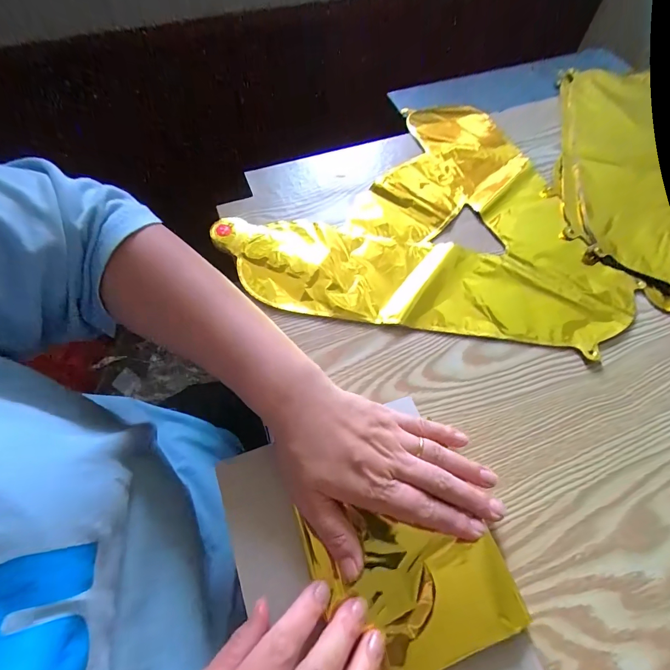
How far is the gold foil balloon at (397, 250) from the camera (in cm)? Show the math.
Edges: (209, 228), (635, 298)
Actual size ≈ 47.7 cm
Size in the image = √((635 − 209)² + (298 − 228)²) = 432 px
Focal length ≈ 370 px
Distance from the camera = focal length × actual size ÷ size in the image = 370 × 47.7 ÷ 432 = 40.9 cm
